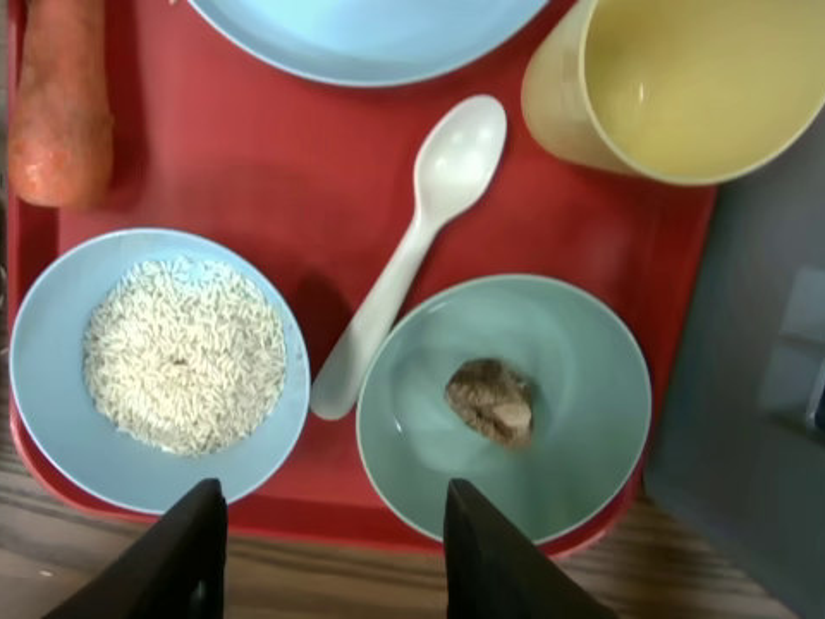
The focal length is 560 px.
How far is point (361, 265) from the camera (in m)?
0.254
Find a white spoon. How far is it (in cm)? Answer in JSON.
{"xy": [463, 147], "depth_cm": 23.3}
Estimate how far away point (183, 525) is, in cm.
7.5
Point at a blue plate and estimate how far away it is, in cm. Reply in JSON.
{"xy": [341, 42], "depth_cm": 23.2}
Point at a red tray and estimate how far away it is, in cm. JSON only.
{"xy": [267, 155], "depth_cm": 24.5}
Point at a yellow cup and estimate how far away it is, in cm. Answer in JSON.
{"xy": [676, 86], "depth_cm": 21.3}
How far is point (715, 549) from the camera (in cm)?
23.3
